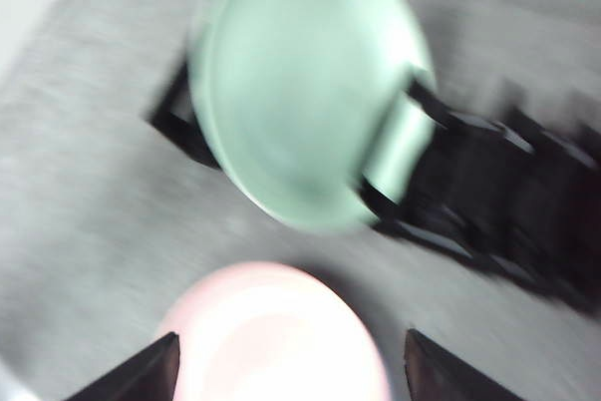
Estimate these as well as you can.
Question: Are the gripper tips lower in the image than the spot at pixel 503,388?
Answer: no

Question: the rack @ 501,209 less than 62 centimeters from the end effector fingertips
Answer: yes

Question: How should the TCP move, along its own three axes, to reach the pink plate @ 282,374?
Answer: 0.7 centimeters left / 16.5 centimeters down / 19.9 centimeters forward

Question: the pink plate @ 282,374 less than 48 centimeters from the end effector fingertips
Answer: yes

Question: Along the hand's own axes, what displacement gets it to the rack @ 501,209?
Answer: 14.9 centimeters right / 2.5 centimeters down / 20.0 centimeters forward

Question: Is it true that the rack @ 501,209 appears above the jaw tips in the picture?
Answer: yes

